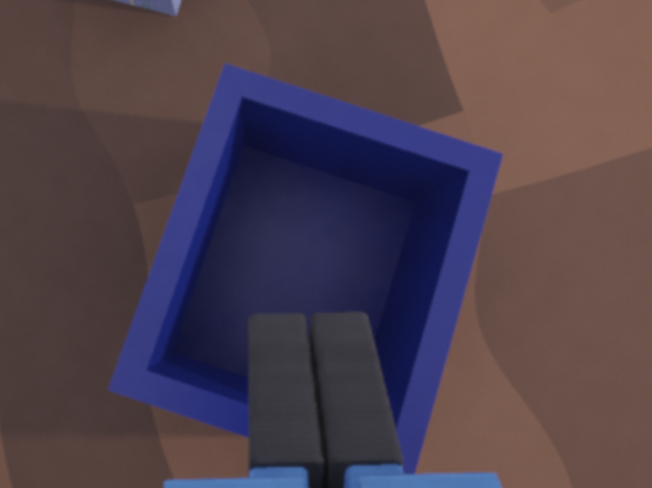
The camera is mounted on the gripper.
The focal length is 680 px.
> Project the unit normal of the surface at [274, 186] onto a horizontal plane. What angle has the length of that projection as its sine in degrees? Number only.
0
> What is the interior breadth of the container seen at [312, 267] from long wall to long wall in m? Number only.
0.06
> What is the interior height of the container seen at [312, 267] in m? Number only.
0.06
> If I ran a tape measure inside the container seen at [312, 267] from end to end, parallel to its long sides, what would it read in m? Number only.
0.07
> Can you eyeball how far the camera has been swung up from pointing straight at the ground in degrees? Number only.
8
